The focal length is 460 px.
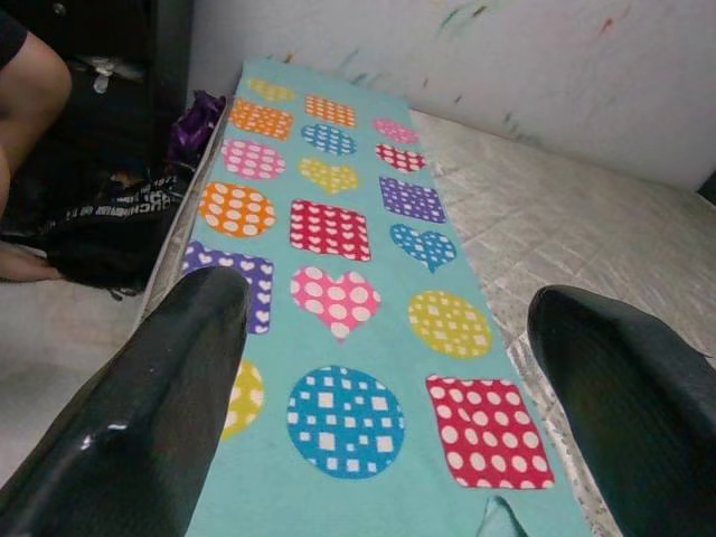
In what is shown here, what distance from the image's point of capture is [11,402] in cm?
77.9

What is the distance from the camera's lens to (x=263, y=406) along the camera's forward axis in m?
0.48

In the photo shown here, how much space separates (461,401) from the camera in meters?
0.57

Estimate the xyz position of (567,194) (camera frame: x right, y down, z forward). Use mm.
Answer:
(573, -207, 1262)

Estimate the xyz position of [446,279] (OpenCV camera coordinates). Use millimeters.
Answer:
(141, 19, 761)

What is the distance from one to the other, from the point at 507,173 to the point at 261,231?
793mm

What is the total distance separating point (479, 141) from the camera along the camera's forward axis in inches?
53.29

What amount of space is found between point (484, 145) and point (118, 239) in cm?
101.1

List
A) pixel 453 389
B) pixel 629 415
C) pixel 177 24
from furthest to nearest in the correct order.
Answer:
pixel 177 24, pixel 453 389, pixel 629 415

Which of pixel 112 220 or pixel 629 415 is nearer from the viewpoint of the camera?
pixel 629 415

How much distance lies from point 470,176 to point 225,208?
657 millimetres

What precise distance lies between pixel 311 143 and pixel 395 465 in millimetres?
691

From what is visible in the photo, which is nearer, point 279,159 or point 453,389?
point 453,389

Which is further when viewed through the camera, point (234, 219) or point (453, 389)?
point (234, 219)

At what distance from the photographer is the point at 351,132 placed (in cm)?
107.1

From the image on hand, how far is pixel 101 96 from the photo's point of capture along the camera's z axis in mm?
942

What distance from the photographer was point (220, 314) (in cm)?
8.1

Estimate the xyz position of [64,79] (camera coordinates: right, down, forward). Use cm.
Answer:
(-49.9, -31.5, 75.1)

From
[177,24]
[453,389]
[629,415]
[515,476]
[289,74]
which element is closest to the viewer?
[629,415]

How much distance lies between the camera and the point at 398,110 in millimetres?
1290

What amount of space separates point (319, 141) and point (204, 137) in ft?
1.10

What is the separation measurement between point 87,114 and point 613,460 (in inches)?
44.77

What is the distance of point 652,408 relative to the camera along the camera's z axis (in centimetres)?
6.4
